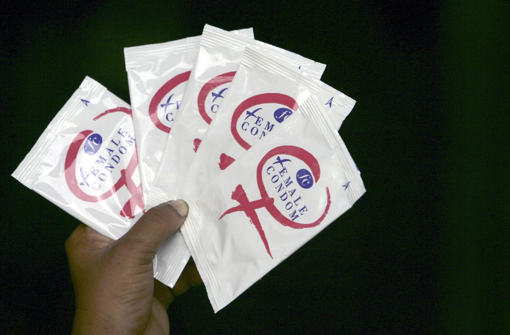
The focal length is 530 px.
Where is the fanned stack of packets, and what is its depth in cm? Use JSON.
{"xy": [204, 155], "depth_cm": 31.2}
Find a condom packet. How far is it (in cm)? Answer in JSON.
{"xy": [156, 120], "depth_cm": 32.7}
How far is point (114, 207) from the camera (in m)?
0.320
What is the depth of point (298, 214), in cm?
29.0
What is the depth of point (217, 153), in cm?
31.1
